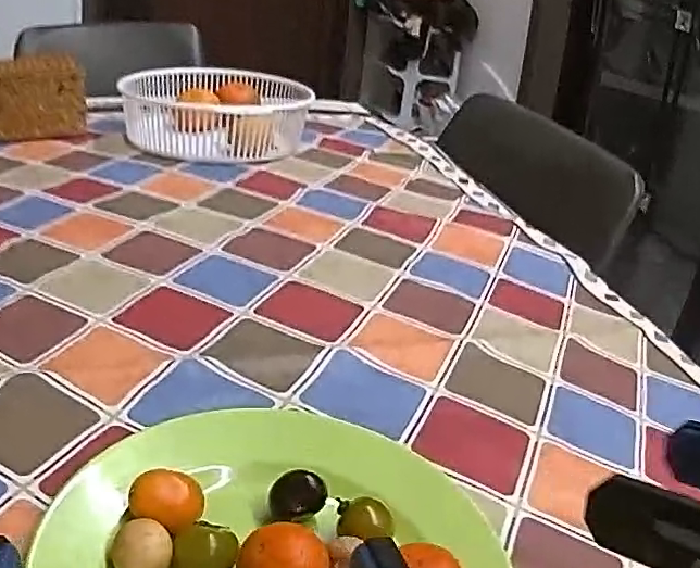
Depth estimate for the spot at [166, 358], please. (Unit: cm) 42.2 cm
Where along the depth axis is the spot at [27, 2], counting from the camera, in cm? 158.4 cm
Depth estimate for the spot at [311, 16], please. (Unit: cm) 238.1 cm
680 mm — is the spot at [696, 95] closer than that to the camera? no
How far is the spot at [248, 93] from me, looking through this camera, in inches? 36.5 in
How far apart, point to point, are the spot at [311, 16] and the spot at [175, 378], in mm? 2243 mm
